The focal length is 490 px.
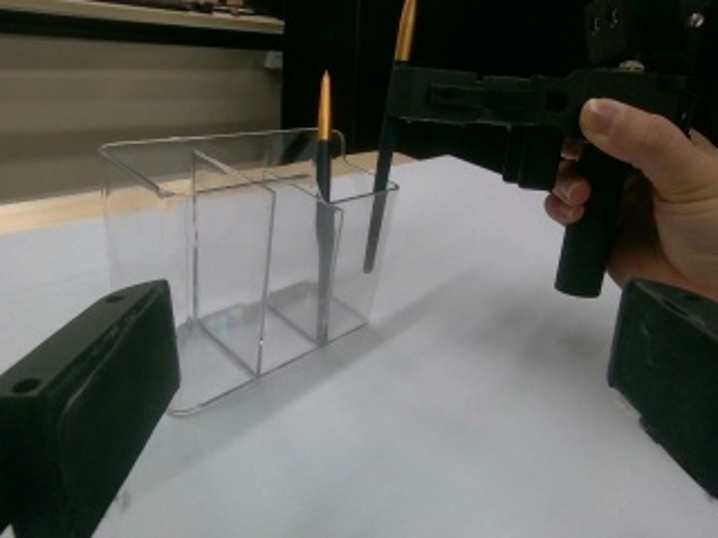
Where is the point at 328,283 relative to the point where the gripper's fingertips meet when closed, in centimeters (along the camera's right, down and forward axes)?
(-2.1, 0.0, 12.2)

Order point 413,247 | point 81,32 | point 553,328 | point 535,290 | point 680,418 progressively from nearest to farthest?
point 680,418
point 553,328
point 535,290
point 413,247
point 81,32

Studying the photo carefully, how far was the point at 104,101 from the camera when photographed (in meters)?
1.40

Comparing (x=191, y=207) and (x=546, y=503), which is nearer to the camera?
(x=191, y=207)

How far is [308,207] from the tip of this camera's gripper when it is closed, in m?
0.10

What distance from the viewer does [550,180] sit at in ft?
0.77

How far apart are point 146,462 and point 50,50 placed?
1445 millimetres

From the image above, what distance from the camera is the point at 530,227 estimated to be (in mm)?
475

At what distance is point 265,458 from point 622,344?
0.485 ft

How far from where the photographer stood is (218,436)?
0.20 meters

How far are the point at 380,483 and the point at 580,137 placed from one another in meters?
0.17

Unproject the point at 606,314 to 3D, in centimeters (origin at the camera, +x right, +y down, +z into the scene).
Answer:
(17.3, 3.2, 34.4)

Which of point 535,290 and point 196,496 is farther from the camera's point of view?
point 535,290

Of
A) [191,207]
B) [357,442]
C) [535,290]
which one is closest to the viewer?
[191,207]

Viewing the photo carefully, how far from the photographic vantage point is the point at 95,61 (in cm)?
134.3

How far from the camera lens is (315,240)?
21.5cm

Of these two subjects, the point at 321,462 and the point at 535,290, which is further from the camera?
the point at 535,290

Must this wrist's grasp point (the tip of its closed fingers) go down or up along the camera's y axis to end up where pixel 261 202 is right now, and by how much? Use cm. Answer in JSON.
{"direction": "up", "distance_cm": 3.2}

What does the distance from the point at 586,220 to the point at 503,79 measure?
0.279ft

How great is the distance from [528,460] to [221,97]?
1.74 metres

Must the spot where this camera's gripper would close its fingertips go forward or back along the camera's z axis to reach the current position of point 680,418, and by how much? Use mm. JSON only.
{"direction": "back", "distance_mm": 39}

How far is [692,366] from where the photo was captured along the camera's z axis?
0.238ft

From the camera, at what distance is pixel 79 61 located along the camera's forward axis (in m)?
1.31

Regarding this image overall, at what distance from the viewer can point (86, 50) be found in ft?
4.30

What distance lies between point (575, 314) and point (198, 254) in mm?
267

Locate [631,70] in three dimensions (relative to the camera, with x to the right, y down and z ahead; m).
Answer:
(0.122, -0.089, 0.220)

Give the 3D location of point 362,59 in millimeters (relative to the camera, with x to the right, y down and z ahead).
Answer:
(8, -568, 1315)
